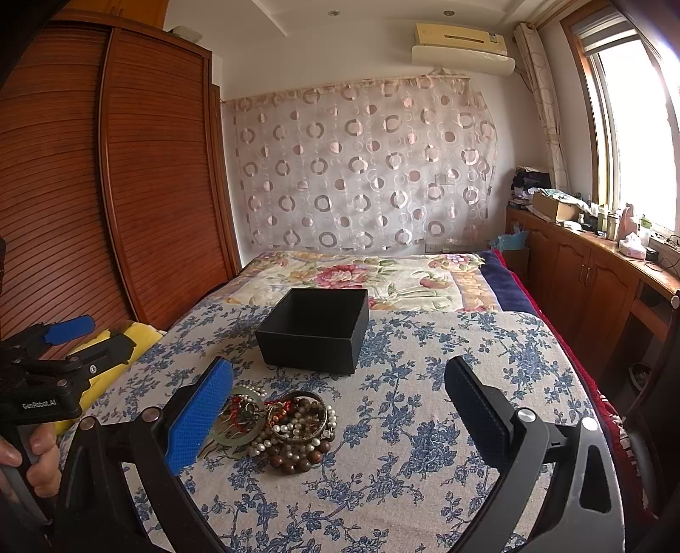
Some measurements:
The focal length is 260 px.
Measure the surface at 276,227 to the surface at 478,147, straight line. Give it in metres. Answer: 1.910
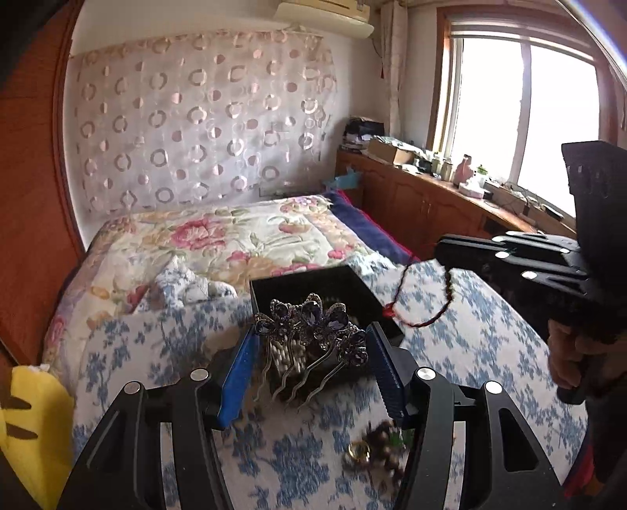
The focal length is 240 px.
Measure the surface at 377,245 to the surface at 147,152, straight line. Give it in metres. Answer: 1.796
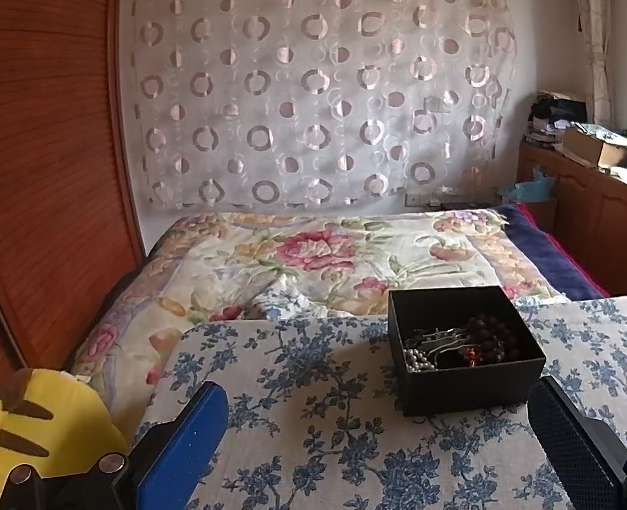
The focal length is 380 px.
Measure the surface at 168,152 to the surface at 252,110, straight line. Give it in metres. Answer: 0.560
